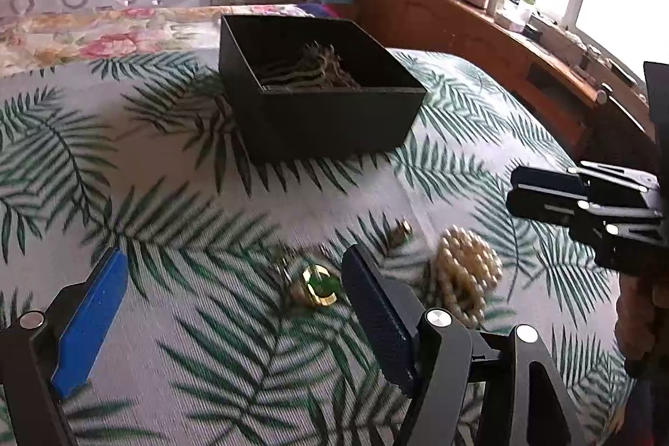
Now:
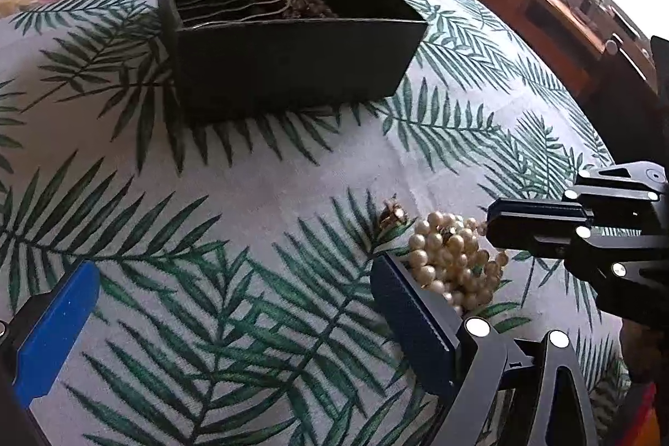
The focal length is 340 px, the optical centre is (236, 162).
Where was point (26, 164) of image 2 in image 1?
[121, 180]
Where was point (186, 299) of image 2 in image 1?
[257, 279]
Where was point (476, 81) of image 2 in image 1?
[470, 137]
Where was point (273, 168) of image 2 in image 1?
[315, 195]
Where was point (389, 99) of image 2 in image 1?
[399, 150]
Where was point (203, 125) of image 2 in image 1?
[263, 163]
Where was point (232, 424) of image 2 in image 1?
[292, 371]
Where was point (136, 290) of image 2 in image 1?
[220, 272]
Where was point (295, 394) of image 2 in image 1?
[338, 350]
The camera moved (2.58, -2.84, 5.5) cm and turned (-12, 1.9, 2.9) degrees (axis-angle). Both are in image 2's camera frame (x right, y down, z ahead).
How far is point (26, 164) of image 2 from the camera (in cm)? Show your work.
Same point in image 1: (121, 180)
Lens distortion: too large to triangulate
Depth by eye: about 14.6 cm
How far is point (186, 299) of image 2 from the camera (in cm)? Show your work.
Same point in image 1: (257, 279)
Lens distortion: too large to triangulate
Depth by eye: about 11.9 cm
